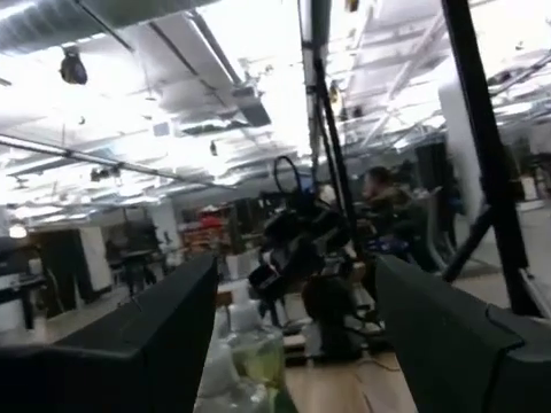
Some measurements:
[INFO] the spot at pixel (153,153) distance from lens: 17.0ft
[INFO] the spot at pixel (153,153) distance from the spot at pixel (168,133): 1.3ft
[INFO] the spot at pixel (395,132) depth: 16.3ft
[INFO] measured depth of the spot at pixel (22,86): 11.5ft
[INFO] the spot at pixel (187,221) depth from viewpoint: 17.2ft
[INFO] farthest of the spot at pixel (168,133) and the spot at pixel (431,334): the spot at pixel (168,133)
